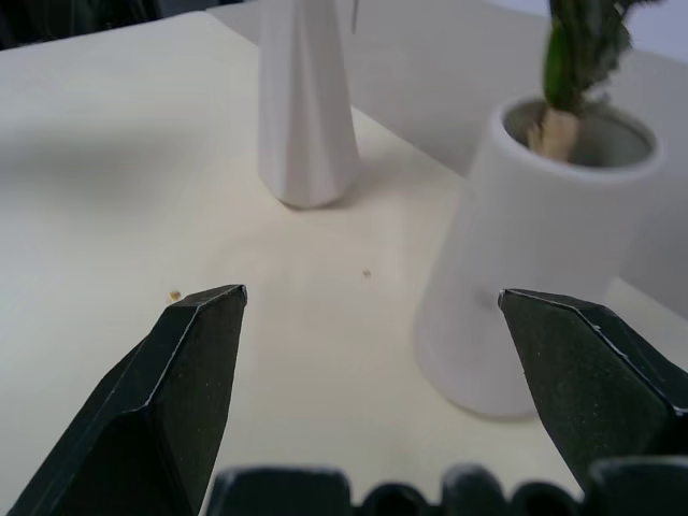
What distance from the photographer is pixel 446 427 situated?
0.22m

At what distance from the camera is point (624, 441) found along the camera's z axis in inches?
2.52

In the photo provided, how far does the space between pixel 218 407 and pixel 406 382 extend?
170 millimetres

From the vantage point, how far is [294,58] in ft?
0.83

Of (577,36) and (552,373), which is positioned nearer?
(552,373)

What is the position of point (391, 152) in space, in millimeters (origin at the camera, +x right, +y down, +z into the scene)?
(51, -101, 405)

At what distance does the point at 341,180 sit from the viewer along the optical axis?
32.1 centimetres

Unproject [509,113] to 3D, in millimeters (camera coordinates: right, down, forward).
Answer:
(65, -55, 160)

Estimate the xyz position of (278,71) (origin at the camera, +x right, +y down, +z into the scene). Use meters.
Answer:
(-0.036, -0.114, 0.258)

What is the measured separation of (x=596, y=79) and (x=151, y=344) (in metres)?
0.16

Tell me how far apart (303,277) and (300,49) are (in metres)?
0.14

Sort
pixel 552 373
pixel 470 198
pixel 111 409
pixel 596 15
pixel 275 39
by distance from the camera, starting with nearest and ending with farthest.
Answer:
pixel 111 409 → pixel 552 373 → pixel 596 15 → pixel 470 198 → pixel 275 39

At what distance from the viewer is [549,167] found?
0.484 ft

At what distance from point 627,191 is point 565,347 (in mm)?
96

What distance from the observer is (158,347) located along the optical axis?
0.07 m

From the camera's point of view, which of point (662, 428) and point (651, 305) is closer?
point (662, 428)

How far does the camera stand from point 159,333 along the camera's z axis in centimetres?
6.8

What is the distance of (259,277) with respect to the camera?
29.2 centimetres

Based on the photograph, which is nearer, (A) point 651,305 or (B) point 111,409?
(B) point 111,409

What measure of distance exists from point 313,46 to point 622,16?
16.6 centimetres

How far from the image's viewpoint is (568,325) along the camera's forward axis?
0.08m

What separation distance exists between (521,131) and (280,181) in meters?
0.18

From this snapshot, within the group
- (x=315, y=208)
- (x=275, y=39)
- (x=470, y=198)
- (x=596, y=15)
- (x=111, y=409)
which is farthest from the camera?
(x=315, y=208)
